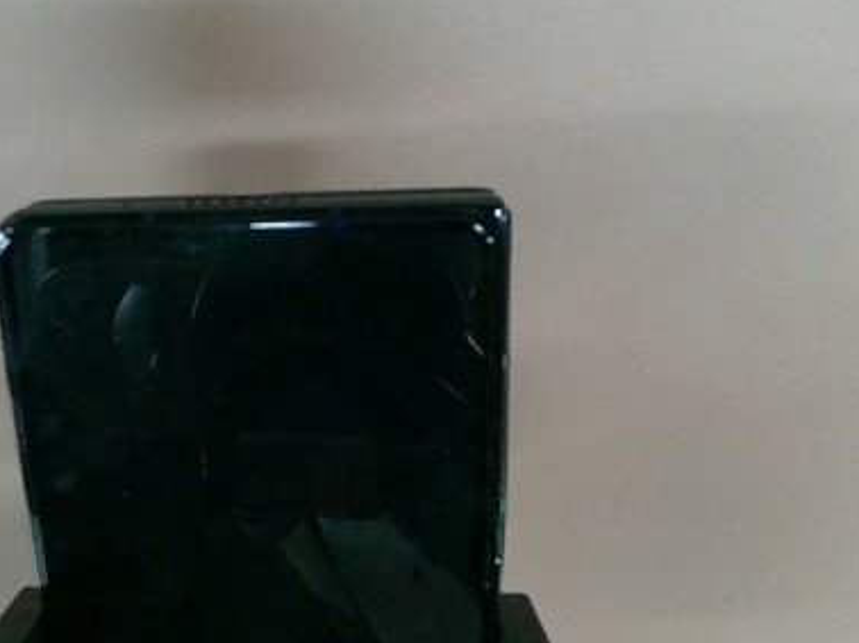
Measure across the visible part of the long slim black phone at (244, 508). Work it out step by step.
Actual size ≈ 7.0 cm
Edge pixels: (30, 508), (503, 508)
Apparent size = 503 - 30 = 473 px
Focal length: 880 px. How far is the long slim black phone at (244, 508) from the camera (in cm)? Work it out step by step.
Depth = focal length × actual size / apparent size = 880 × 7.0 / 473 = 13.0 cm
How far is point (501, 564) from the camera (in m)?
0.134
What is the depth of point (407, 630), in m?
0.134
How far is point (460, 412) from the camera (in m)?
0.125
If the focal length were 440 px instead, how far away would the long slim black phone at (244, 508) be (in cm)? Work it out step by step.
Depth = focal length × actual size / apparent size = 440 × 7.0 / 473 = 6.5 cm
